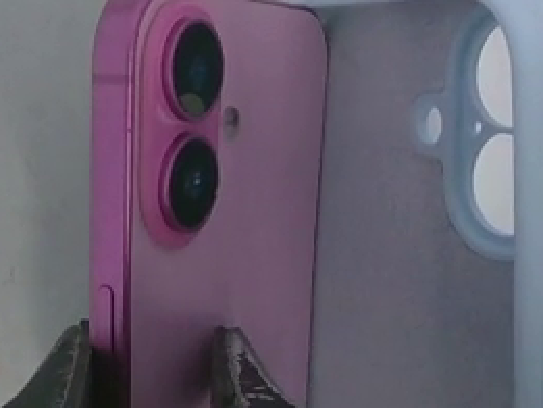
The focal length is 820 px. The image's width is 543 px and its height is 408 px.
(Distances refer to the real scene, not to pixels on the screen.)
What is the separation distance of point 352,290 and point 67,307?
64 mm

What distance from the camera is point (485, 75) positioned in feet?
0.645

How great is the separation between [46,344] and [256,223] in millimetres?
56

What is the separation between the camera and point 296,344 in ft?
0.608

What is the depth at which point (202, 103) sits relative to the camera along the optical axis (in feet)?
0.440

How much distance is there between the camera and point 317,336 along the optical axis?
0.192 meters

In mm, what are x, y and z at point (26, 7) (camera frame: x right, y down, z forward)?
(-51, -41, 163)

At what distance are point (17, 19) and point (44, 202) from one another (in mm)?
38

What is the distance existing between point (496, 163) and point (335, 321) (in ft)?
0.178

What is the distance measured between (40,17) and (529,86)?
0.317 feet

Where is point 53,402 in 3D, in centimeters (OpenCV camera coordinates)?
(-2.9, 2.6, 10.2)

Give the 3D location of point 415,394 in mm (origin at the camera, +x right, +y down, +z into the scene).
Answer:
(31, 42, 180)

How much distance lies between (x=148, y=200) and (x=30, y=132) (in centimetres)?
5.3

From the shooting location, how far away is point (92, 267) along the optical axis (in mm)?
127

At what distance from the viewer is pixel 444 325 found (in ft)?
0.575

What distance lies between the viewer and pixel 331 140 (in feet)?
0.609

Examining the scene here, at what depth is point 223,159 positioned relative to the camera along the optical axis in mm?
147

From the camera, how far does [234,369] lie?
0.391 feet
